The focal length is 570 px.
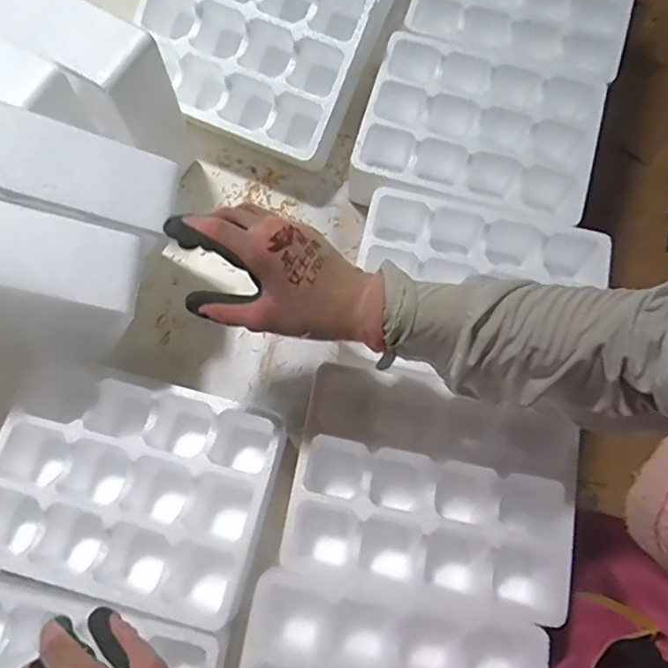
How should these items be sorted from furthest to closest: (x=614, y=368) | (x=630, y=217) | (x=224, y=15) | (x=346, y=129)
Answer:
(x=630, y=217)
(x=346, y=129)
(x=224, y=15)
(x=614, y=368)

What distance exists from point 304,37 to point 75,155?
0.282 m

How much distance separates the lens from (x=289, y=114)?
0.655 metres

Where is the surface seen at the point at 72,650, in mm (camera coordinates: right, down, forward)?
(-150, 182, 319)

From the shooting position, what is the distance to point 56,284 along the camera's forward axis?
42.0 centimetres

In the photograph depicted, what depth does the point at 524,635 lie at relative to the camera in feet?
1.530

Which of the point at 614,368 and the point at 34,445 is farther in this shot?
the point at 34,445

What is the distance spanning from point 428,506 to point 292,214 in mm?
355

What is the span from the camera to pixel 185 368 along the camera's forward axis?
1.940 feet

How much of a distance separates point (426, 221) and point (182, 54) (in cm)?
31.6

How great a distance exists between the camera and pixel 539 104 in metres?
0.627

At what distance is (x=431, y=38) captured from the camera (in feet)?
2.125

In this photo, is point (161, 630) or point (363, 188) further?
point (363, 188)

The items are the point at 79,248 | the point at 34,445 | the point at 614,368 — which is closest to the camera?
the point at 614,368

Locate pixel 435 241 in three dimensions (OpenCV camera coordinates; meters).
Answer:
(0.112, -0.102, 0.631)

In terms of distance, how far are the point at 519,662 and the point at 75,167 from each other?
0.532 m

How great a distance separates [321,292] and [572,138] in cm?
40.6

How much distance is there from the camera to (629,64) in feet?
5.309

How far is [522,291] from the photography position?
0.379 metres

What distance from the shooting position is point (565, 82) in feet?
2.067

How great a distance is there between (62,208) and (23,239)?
0.124 ft

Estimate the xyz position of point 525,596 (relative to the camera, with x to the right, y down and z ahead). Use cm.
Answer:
(17.4, 24.0, 51.6)
